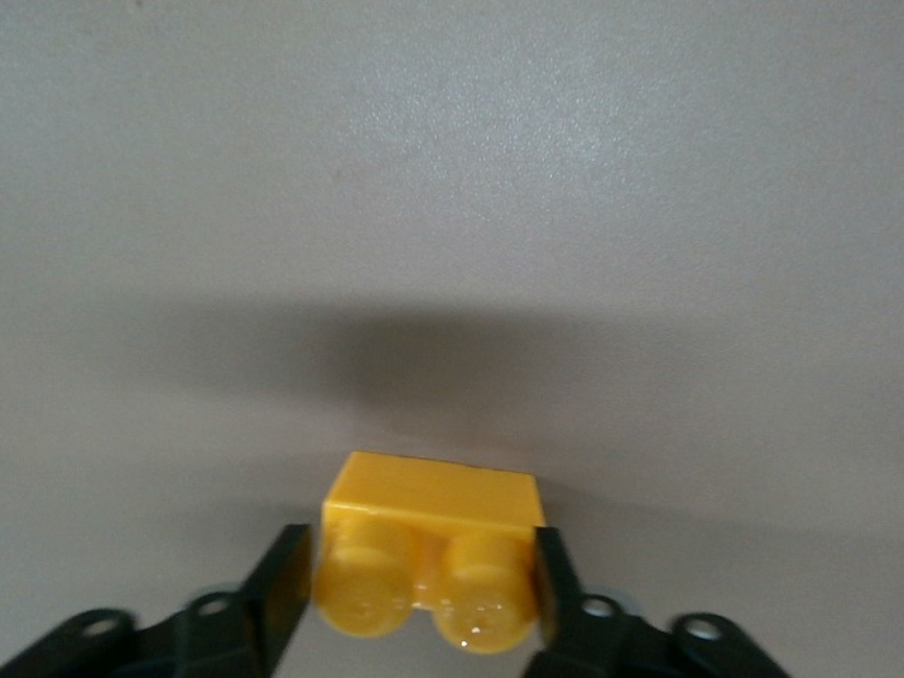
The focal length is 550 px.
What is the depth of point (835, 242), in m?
0.167
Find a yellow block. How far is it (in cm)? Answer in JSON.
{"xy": [421, 533], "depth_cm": 14.7}
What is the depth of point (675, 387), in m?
0.177
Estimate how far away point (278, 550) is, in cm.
13.9
